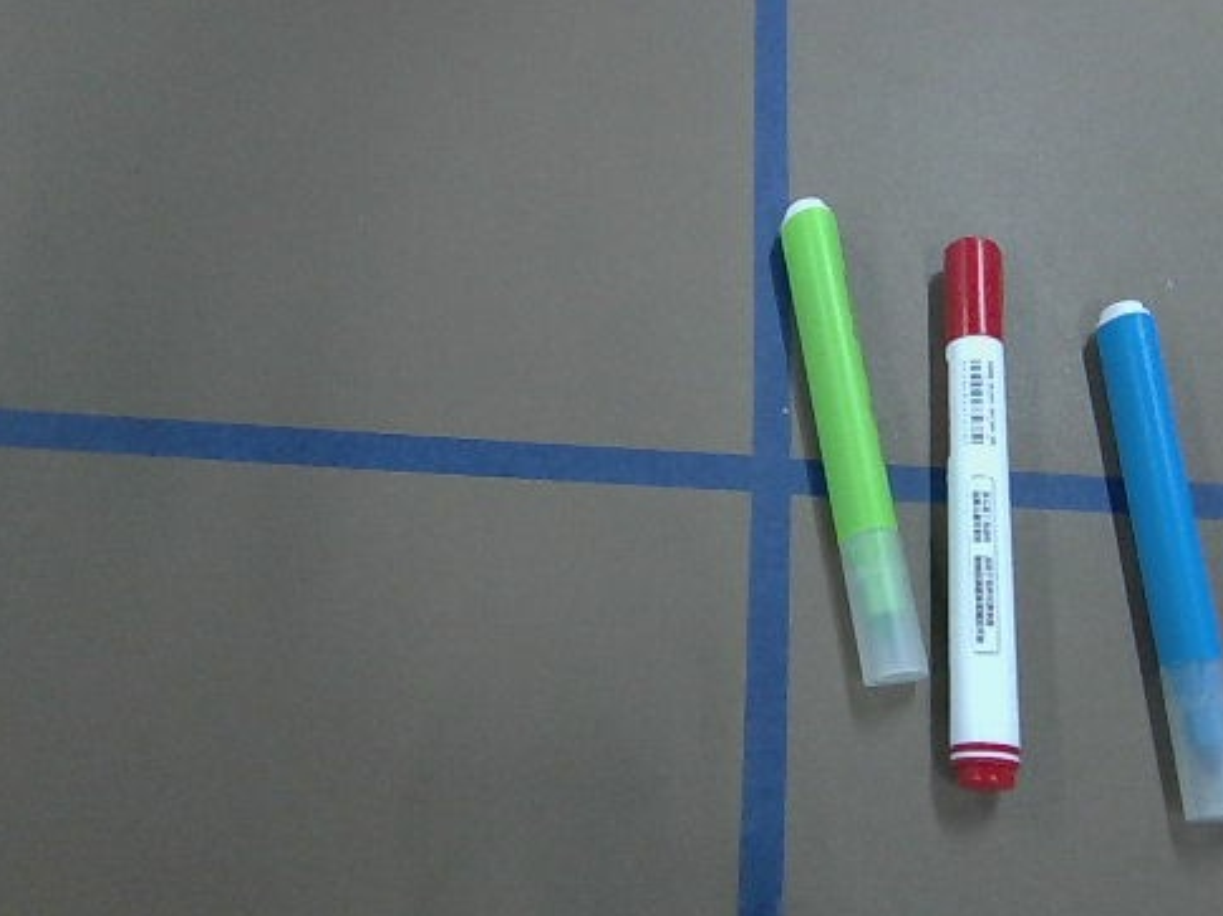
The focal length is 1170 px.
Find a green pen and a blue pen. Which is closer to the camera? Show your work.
Green pen: pixel (835, 374), depth ≈ 29.8 cm
Blue pen: pixel (1206, 740), depth ≈ 26.6 cm
Comparison: 26.6 < 29.8
Closer: blue pen
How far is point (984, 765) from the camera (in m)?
0.258
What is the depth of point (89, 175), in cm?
32.1
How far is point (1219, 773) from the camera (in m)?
0.263
